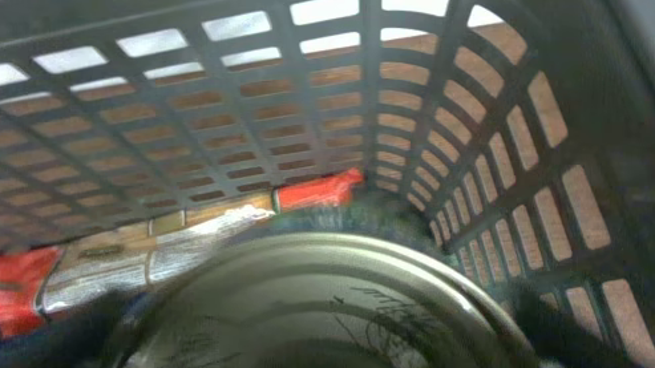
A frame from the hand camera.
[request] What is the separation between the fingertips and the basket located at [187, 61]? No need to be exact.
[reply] ~0.13 metres.
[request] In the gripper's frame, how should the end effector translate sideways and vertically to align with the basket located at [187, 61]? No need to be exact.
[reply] Left: 0.06 metres, up: 0.03 metres.
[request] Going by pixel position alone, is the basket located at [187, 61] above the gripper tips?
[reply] Yes.
